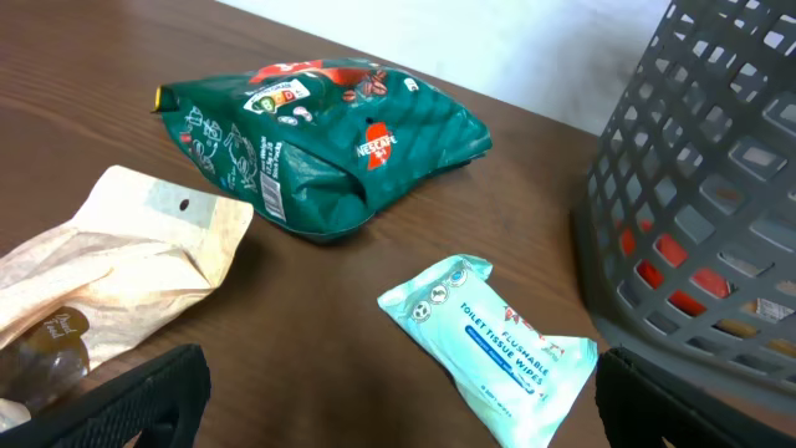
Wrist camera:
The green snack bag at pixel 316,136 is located 0.21m from the end effector's fingertips.
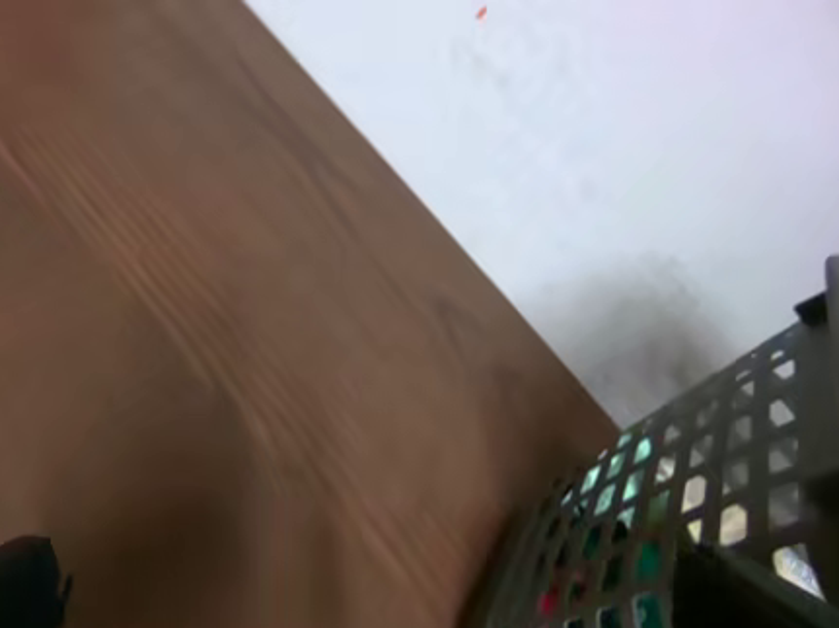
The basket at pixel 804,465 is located 0.24m from the end effector's fingertips.
